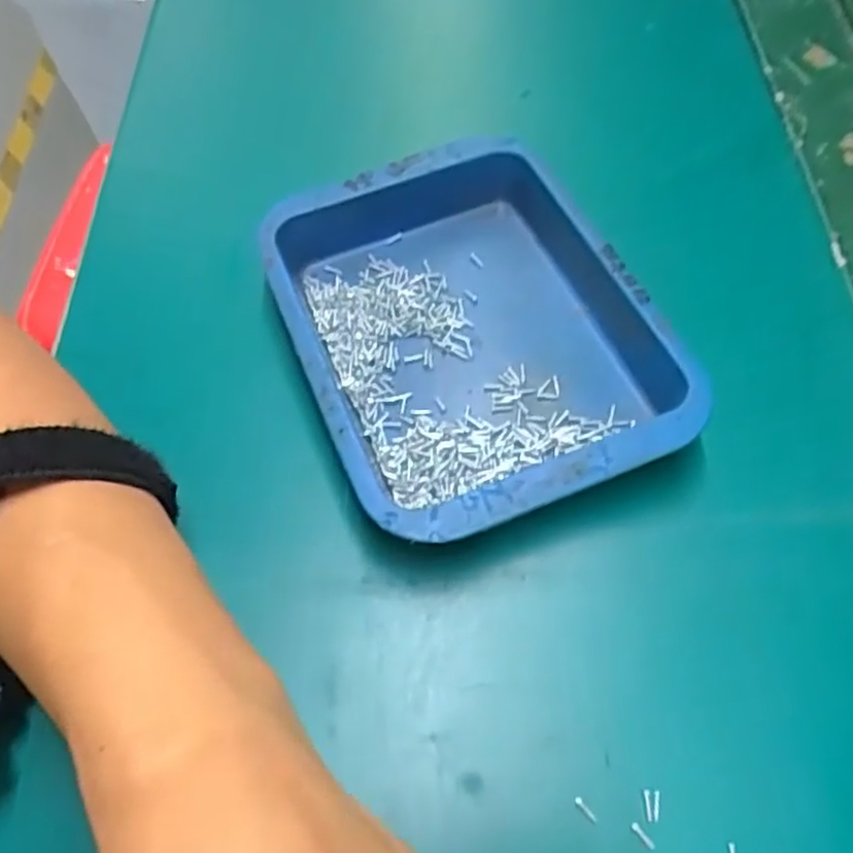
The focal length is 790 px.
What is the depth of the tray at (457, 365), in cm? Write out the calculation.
Opposite edges: (414, 153), (558, 500)
True size ≈ 13.6 cm
Size in pixels = √((558 − 414)² + (500 − 153)²) = 376 px
Distance = focal length × true size / size in pixels = 790 × 13.6 / 376 = 28.6 cm
